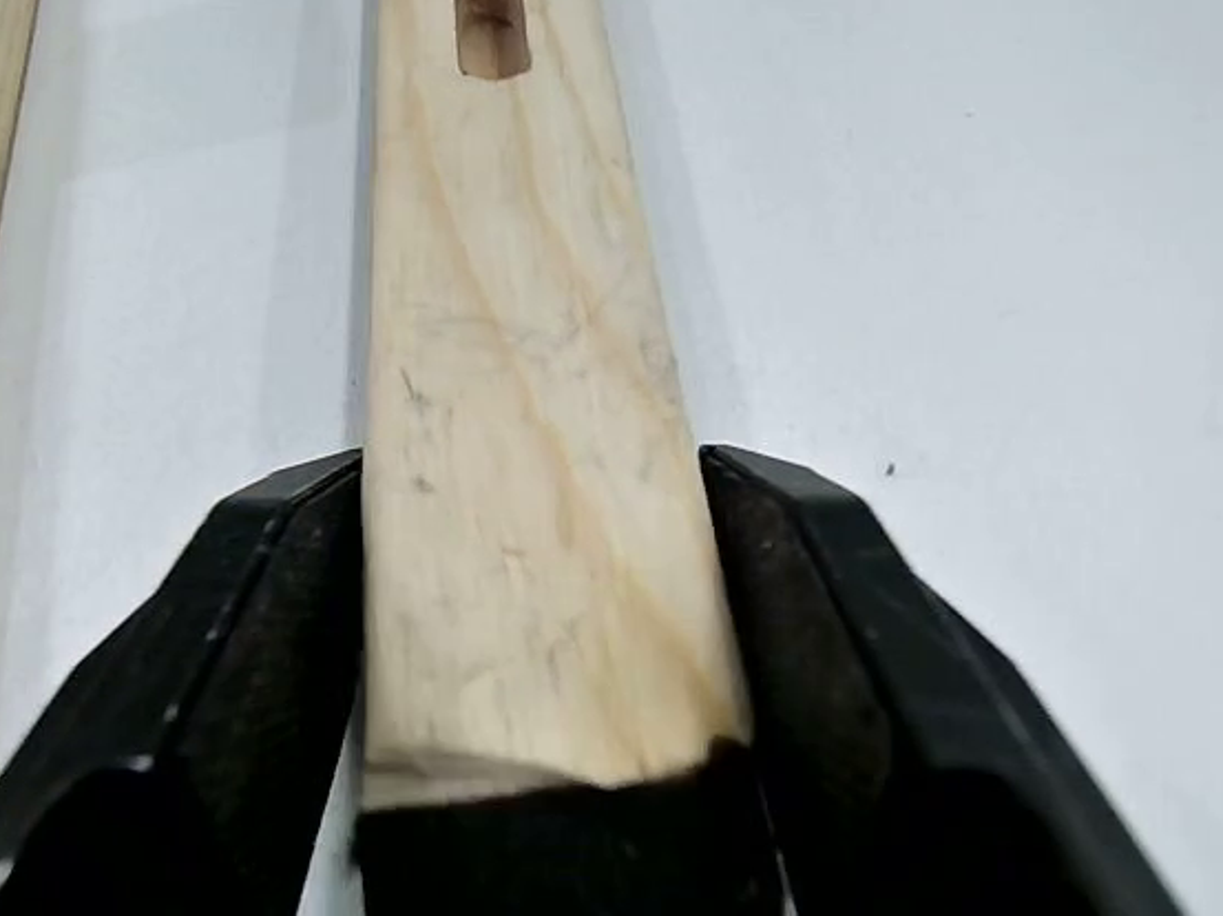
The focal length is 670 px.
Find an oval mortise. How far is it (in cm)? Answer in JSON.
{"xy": [494, 51], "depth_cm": 11.2}
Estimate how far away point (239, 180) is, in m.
0.129
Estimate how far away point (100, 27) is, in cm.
14.7
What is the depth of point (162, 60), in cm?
14.2
